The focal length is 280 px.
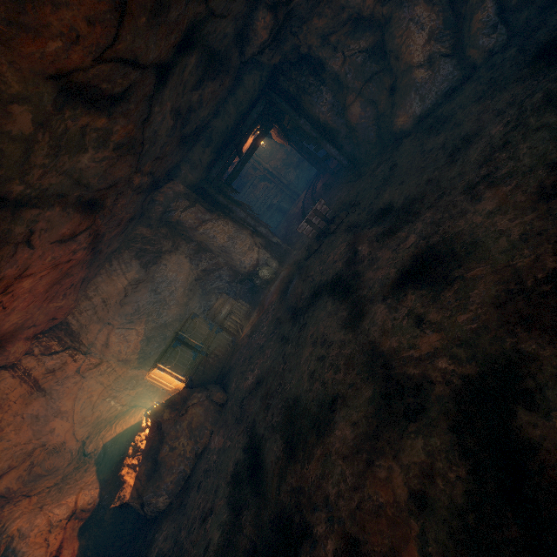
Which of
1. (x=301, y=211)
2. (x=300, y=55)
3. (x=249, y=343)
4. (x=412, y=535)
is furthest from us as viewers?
(x=301, y=211)

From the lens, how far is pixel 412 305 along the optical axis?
356 cm

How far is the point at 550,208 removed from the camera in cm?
270

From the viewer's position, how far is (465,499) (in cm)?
195

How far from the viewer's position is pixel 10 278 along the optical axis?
4.88 meters

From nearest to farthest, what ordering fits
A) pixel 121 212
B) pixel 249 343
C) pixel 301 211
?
pixel 121 212
pixel 249 343
pixel 301 211

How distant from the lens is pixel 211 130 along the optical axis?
9664mm

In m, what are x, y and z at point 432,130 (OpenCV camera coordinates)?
(3.64, -3.52, 6.60)

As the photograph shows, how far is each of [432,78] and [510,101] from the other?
10.8 ft

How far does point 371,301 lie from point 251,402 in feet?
10.7

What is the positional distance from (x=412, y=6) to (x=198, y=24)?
18.3 feet

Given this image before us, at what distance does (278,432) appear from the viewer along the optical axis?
4.34 m

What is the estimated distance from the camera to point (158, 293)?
11172mm

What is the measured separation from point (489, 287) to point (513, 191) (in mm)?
1359

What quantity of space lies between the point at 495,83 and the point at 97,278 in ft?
38.3

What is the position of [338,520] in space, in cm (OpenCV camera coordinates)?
(55, 222, 256)

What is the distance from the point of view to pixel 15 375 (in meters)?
7.41

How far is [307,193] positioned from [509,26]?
36.3 feet

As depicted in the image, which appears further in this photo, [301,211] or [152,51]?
[301,211]

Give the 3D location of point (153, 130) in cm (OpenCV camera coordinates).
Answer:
(-264, -313, 588)

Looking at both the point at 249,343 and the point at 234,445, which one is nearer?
the point at 234,445

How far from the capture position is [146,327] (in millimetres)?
10586

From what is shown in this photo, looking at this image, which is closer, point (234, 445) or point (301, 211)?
point (234, 445)
